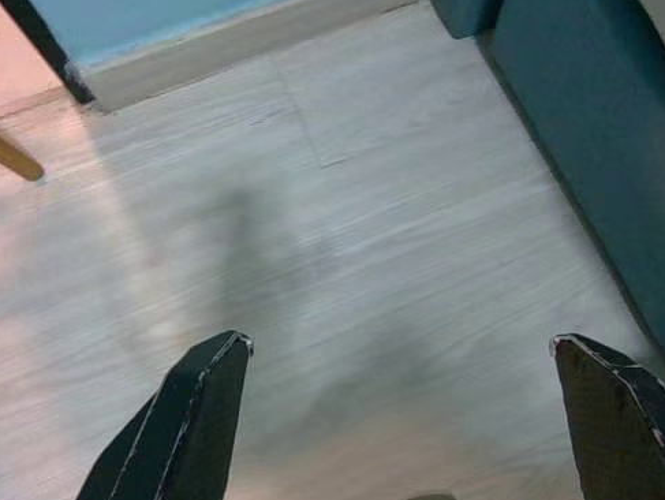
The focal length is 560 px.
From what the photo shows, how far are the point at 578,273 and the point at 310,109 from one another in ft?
1.194

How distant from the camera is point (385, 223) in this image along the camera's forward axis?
2.023ft

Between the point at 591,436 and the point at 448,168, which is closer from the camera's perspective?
the point at 591,436

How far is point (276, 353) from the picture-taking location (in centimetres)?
56.3

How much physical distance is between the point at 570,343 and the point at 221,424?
0.065 metres

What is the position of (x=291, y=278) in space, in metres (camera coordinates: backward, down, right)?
(-0.596, 0.030, -0.043)

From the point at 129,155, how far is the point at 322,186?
227 mm

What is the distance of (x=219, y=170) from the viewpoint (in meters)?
0.652

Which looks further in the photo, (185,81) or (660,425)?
(185,81)

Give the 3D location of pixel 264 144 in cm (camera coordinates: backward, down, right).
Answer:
(-66.4, -12.4, -7.9)

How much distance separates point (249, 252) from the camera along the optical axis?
0.609 meters

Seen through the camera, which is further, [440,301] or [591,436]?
[440,301]

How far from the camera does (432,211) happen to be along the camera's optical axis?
62.1cm

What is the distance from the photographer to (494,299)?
576mm

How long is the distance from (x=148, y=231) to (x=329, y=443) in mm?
301

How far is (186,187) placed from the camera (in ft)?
2.110

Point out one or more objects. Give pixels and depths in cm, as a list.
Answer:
- wooden floor (283, 226): 62.0 cm

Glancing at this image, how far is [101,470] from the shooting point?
71mm
